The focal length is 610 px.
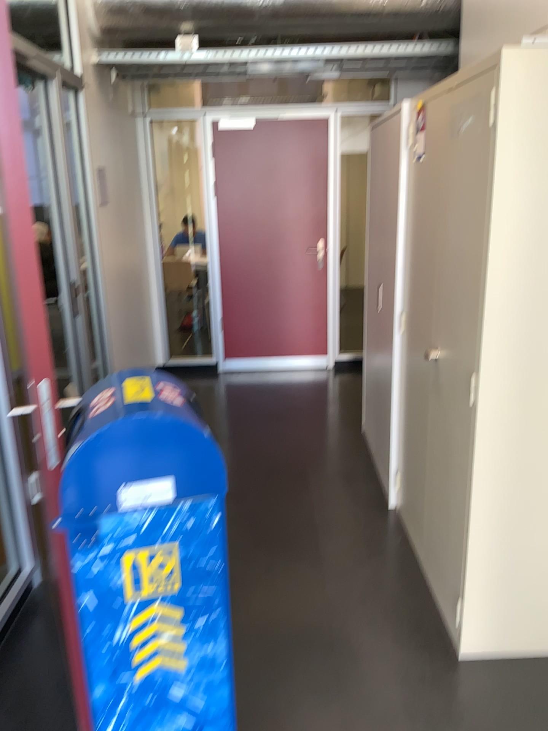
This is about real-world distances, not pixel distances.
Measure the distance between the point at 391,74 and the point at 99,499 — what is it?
11.1 feet

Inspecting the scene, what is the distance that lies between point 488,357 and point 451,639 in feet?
3.31

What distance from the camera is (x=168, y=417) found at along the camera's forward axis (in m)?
1.41

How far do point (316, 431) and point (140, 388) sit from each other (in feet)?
8.92

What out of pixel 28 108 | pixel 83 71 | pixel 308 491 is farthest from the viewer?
pixel 83 71

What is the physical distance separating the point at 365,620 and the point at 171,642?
104 centimetres

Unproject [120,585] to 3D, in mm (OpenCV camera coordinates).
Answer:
(-360, 536, 1429)

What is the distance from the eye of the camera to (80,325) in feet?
10.9

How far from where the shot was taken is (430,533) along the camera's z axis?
222 centimetres

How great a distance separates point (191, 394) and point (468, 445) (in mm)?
3191

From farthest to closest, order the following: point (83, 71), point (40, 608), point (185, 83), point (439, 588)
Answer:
point (185, 83), point (83, 71), point (40, 608), point (439, 588)

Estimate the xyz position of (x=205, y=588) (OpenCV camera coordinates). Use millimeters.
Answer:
(-167, 573, 1511)

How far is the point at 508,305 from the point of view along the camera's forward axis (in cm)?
171

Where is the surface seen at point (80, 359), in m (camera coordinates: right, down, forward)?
(-1.06, 0.01, 3.35)

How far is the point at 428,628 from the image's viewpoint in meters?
2.25

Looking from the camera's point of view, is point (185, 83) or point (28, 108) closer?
point (28, 108)

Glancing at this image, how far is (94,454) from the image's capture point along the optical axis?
1335mm

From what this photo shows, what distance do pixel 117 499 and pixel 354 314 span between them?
3.25 meters

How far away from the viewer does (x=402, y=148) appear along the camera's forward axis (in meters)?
2.52

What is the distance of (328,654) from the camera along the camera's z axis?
212 cm

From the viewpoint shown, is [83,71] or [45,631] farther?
[83,71]

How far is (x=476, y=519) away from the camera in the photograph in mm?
1918

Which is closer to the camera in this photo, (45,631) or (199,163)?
(45,631)
